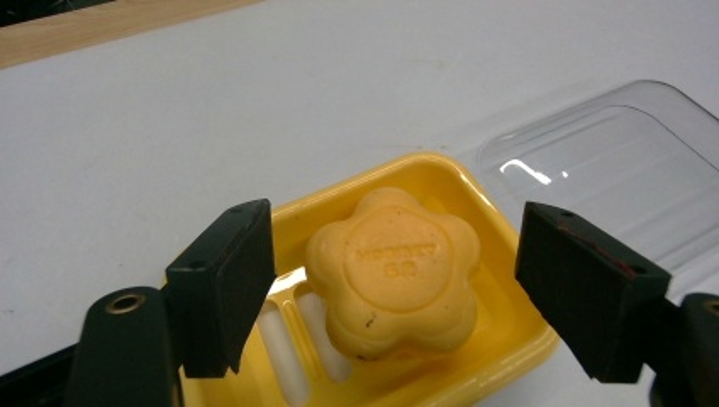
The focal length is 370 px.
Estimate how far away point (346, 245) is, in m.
0.127
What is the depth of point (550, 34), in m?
0.259
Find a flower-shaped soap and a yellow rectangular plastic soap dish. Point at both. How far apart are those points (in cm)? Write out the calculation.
Flower-shaped soap: at (392, 258), depth ≈ 12.4 cm
Yellow rectangular plastic soap dish: at (295, 373), depth ≈ 14.3 cm
Difference across the image ≈ 6.0 cm
Depth difference = 14.3 - 12.4 = 1.9 cm
Straight-line distance = √(difference across the image² + depth difference²) = √(6.0² + 1.9²) = 6.3 cm
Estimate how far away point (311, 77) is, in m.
0.236
